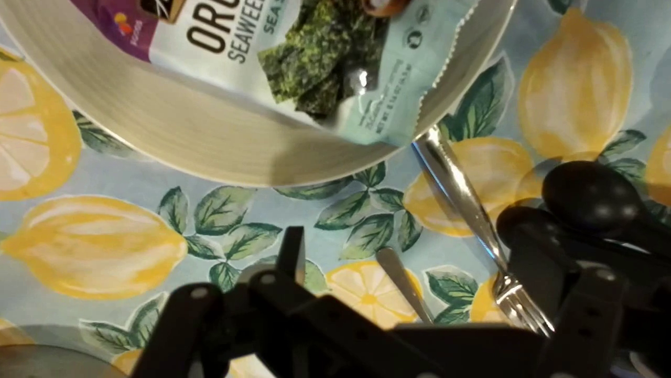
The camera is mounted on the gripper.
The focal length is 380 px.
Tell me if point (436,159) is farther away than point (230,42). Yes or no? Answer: Yes
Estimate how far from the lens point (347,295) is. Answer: 25.7 cm
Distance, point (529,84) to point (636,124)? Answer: 8.0 cm
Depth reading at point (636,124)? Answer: 23.5 cm
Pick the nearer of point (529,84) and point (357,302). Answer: Point (529,84)
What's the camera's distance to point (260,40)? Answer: 14.3 cm
